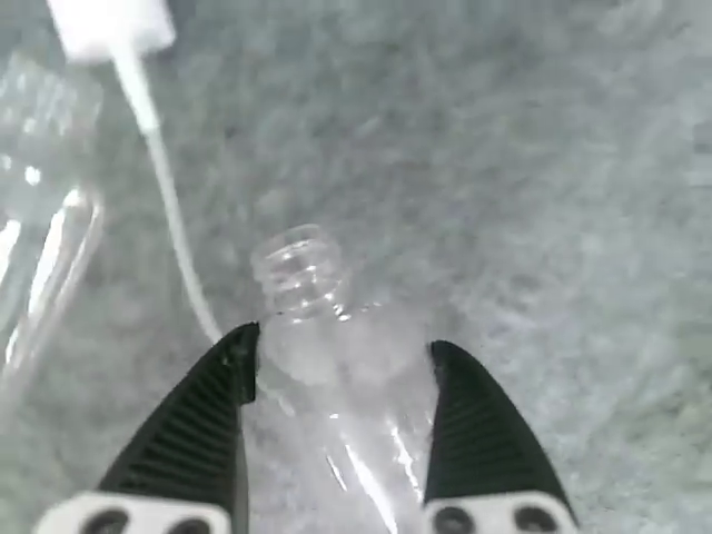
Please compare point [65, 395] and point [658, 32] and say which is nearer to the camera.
point [658, 32]
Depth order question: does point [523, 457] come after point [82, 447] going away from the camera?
no
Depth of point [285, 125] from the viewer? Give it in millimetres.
134 millimetres
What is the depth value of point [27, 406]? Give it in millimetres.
158 millimetres
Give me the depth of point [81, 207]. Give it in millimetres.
138 millimetres
